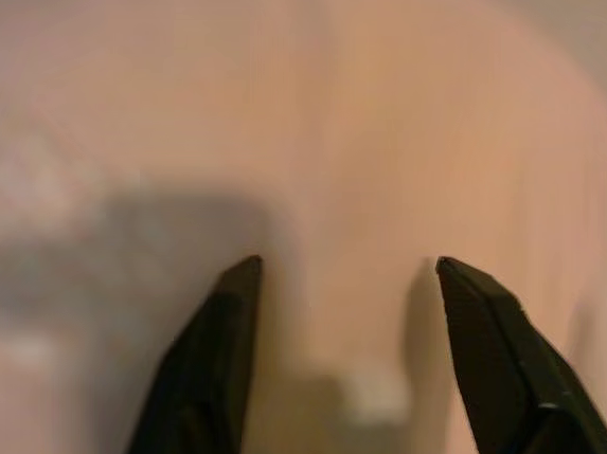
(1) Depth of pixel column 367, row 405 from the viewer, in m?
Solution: Somewhere near 0.106 metres.
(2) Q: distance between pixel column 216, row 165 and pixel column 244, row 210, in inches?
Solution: Estimated: 0.5 inches.
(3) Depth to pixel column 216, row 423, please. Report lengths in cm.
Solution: I'd estimate 7.1 centimetres.
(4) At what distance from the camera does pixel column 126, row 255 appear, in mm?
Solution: Pixel column 126, row 255 sits about 96 millimetres away.
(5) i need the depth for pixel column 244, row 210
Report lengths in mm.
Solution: Maybe 108 millimetres.
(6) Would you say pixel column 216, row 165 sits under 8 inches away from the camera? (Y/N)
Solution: Y
